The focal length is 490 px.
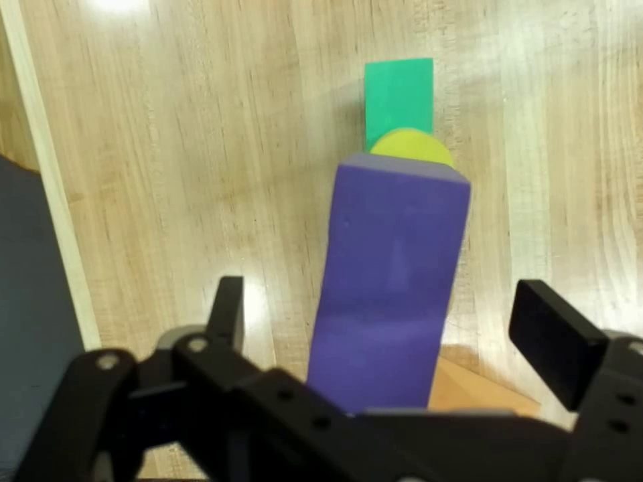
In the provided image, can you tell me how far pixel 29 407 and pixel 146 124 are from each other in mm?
1835

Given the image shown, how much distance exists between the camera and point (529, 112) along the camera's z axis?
1.113ft

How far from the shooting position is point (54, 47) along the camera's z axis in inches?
14.76

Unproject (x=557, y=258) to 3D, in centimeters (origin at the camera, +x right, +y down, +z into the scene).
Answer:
(16.6, 1.2, 35.9)

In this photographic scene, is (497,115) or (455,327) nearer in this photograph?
(497,115)

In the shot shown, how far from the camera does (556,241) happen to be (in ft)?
1.17

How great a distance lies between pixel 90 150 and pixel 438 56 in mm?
277

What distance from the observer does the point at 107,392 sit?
92 mm

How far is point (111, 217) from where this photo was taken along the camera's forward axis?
1.319 feet

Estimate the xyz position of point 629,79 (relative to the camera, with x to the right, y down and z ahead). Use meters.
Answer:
(0.196, -0.103, 0.327)

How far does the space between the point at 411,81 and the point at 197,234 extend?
0.689 feet

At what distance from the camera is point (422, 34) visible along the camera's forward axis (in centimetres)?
33.7

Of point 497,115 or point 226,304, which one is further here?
point 497,115

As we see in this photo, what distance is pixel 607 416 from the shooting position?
0.292ft

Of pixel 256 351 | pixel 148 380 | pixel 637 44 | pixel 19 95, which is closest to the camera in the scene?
pixel 148 380

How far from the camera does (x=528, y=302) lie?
0.510ft

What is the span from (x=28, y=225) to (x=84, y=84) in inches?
57.06

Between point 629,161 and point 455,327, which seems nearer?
point 629,161

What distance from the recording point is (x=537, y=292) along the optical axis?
0.493 ft

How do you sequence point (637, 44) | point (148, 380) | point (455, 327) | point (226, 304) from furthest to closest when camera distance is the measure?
point (455, 327), point (637, 44), point (226, 304), point (148, 380)

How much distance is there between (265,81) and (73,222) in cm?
20.5

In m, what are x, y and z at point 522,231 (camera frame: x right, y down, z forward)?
(0.141, -0.007, 0.359)

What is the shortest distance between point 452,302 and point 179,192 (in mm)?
229
